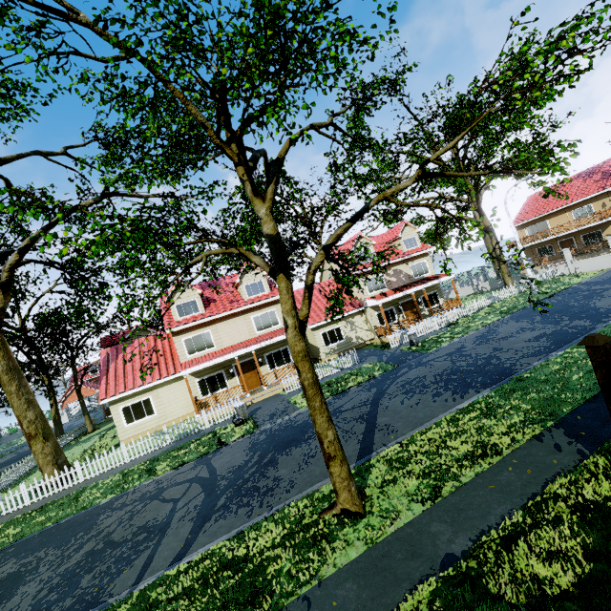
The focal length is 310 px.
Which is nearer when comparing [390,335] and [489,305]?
[390,335]

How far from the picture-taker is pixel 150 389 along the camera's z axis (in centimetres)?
2092

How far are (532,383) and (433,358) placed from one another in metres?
6.69

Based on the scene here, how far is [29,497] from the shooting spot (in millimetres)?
14914

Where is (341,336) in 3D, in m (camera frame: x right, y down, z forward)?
(3.03, 2.63, 25.86)

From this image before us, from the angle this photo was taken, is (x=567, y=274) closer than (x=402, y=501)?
No

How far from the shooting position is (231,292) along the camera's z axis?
23.9 metres

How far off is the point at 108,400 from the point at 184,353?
5.38 m

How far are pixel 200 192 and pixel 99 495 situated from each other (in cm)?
1699

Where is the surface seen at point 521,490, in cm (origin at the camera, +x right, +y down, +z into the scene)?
(409, 350, 579)

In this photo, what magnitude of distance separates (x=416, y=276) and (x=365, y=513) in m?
24.2

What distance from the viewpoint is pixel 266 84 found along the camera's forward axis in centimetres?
596

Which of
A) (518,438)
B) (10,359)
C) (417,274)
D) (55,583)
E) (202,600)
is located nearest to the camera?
(202,600)

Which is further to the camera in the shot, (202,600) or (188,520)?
(188,520)

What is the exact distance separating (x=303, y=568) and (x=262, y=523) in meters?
2.30

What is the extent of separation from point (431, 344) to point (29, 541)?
20.9 metres

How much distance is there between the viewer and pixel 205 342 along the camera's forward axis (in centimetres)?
2162

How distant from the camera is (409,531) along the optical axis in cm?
573

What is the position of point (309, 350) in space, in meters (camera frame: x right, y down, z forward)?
(0.39, 4.07, 27.42)

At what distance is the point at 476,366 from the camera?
1337 centimetres

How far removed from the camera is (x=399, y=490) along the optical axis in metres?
6.93

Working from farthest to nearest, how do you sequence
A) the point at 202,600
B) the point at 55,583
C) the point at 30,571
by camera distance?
the point at 30,571 > the point at 55,583 > the point at 202,600

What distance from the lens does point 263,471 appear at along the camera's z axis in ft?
34.1
